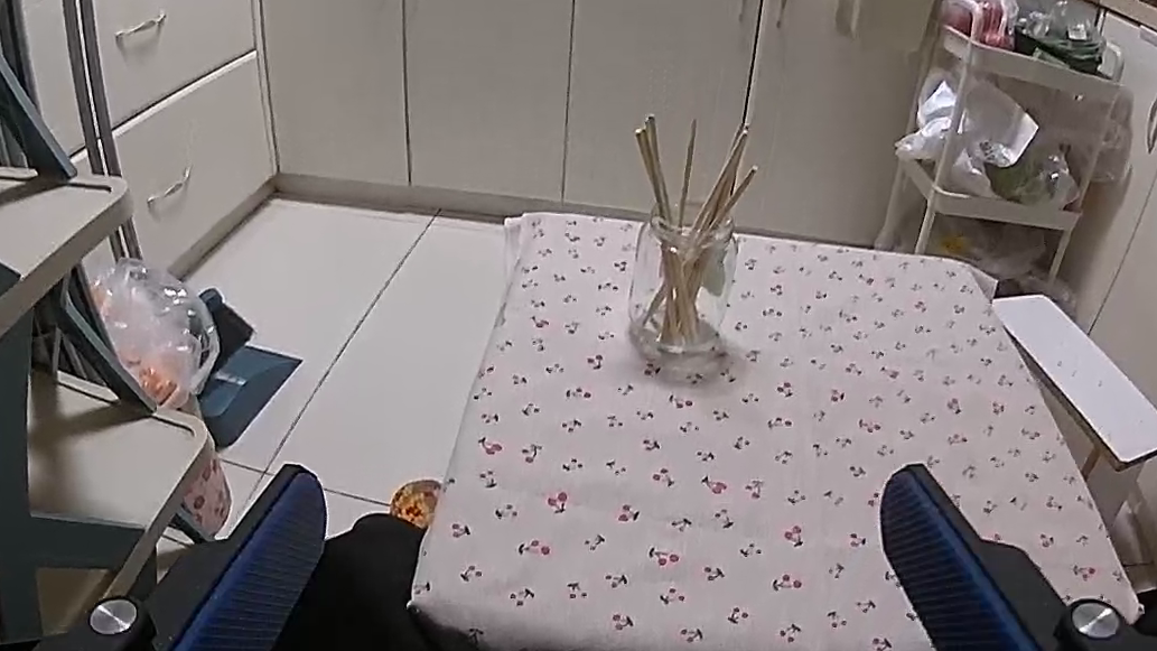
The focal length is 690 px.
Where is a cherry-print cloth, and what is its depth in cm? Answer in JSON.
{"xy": [658, 554], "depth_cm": 40.6}
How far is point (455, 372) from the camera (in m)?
1.171
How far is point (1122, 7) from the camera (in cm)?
101.0
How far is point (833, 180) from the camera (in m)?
1.417
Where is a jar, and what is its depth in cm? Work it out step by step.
Pixel: (682, 275)
Edges: (631, 285), (729, 296)
Size in the image = √((729 - 631)² + (296 - 285)²) = 99 px
Real size ≈ 8.3 cm
Distance = focal length × real size / size in the image = 690 × 8.3 / 99 = 57.8 cm
